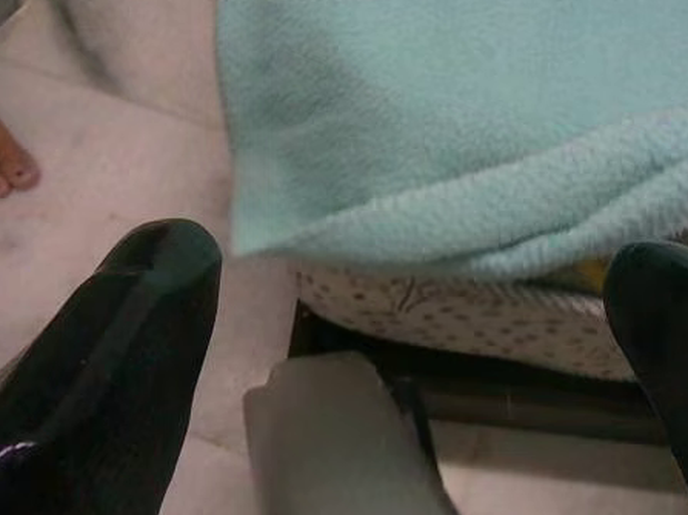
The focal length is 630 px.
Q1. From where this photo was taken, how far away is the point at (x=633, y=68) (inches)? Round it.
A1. 8

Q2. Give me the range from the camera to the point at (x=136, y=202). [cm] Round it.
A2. 66

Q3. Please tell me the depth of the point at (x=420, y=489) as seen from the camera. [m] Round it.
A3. 0.22

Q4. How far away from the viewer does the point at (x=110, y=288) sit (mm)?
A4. 75

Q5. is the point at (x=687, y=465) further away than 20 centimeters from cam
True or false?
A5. False

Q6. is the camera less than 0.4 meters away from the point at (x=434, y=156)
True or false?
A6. True

